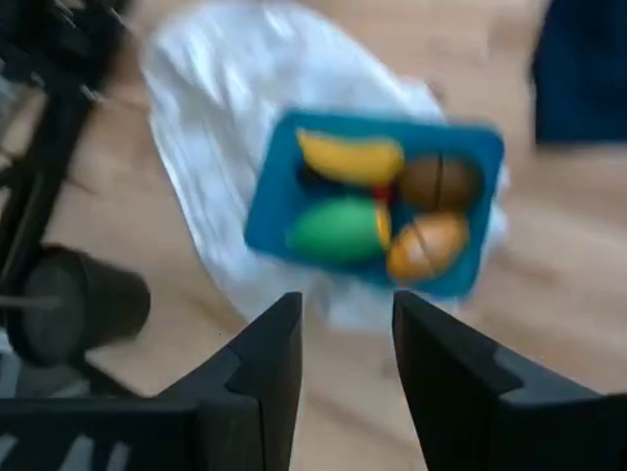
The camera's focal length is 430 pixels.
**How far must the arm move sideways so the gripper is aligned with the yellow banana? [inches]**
1.2 inches right

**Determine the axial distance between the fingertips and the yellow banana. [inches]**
~10.4 inches

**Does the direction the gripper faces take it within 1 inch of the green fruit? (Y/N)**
N

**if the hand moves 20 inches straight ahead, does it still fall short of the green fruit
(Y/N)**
N

